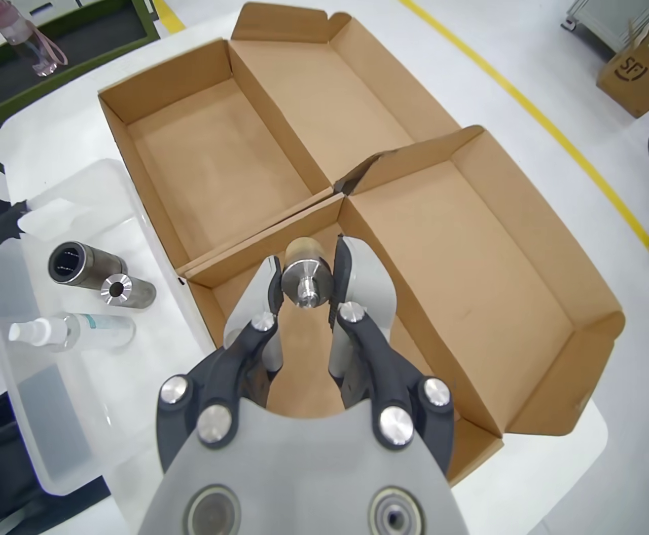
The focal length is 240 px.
Distance of the spot at (59, 189) from the lens? -> Approx. 26.1 centimetres.
Distance of the spot at (196, 296) from the lens? -> Approx. 26.8 centimetres.
Distance of the spot at (500, 458) from the lens? -> Approx. 28.8 centimetres.
Distance of the spot at (442, 432) from the lens? -> Approx. 6.1 centimetres.
Distance of the spot at (369, 48) from the lens? -> Approx. 41.9 centimetres.
Distance of the spot at (460, 136) from the lens? -> Approx. 32.9 centimetres.
